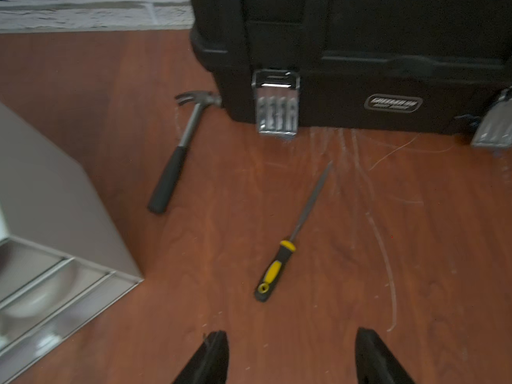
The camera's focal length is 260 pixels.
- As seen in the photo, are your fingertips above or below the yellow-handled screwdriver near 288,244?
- below
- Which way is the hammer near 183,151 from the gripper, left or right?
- left
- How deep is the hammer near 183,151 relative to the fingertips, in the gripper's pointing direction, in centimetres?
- 24.9 centimetres
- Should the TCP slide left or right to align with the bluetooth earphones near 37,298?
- left
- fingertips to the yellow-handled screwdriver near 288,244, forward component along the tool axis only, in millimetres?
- 164 millimetres
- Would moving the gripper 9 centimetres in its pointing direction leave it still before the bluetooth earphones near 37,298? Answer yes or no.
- no
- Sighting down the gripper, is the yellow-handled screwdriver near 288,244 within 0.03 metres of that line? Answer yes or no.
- no
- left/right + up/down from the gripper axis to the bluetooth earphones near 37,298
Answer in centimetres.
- left by 18.5 centimetres, then down by 5.5 centimetres
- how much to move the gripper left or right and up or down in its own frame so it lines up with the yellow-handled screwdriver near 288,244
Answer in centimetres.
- left by 0.9 centimetres, then down by 7.5 centimetres
